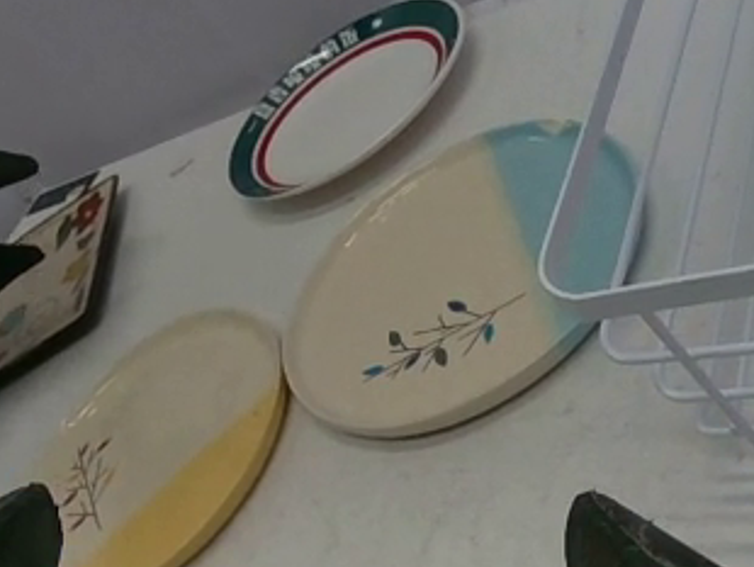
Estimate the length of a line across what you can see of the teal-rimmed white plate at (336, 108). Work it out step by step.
Physical size: about 20.1 cm
Opposite edges: (231, 184), (461, 12)
Size in pixels = sqrt((461 - 231)^2 + (184 - 12)^2) = 287 px
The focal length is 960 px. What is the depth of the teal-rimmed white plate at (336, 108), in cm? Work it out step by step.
Depth = focal length * physical size / size in pixels = 960 * 20.1 / 287 = 67.2 cm
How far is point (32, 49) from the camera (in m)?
0.89
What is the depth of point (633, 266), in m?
0.43
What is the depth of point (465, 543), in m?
0.39
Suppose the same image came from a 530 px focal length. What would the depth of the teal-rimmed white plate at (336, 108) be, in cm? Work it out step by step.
Depth = focal length * physical size / size in pixels = 530 * 20.1 / 287 = 37.1 cm
